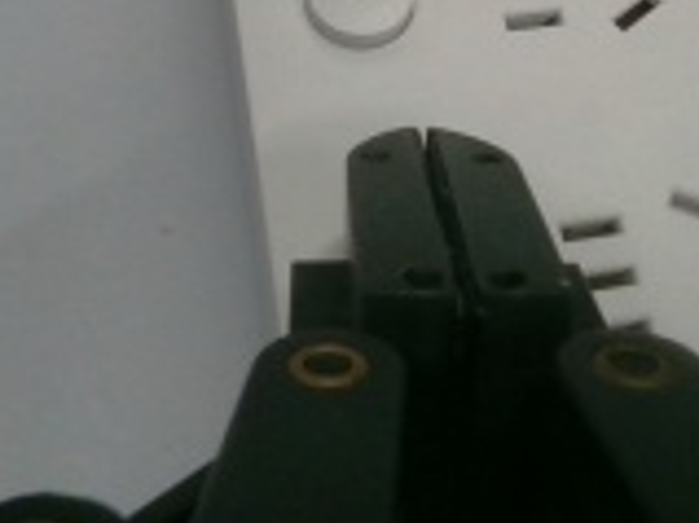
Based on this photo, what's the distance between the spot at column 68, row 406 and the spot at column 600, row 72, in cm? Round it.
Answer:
From the spot at column 68, row 406 to the spot at column 600, row 72 it is 9 cm.
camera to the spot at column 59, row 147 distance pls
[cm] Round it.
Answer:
In camera coordinates, the spot at column 59, row 147 has a depth of 15 cm.
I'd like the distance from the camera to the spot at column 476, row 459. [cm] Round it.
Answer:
The range from the camera to the spot at column 476, row 459 is 8 cm.
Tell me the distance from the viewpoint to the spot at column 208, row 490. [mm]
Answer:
From where the picture was taken, the spot at column 208, row 490 is about 62 mm away.
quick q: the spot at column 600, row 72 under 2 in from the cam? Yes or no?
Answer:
no
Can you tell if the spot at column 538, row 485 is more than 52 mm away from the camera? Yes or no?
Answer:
yes
